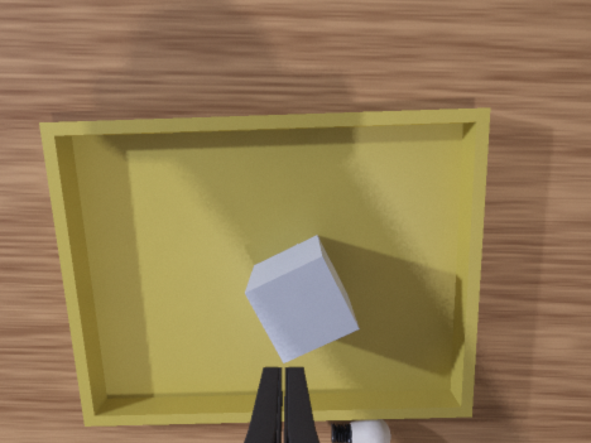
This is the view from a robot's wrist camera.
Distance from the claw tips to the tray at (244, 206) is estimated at 160 millimetres.
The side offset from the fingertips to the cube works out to 7 millimetres right.
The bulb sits 200 millimetres from the gripper's fingertips.
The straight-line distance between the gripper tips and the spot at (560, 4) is 270 millimetres.
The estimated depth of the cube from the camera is 212 millimetres.
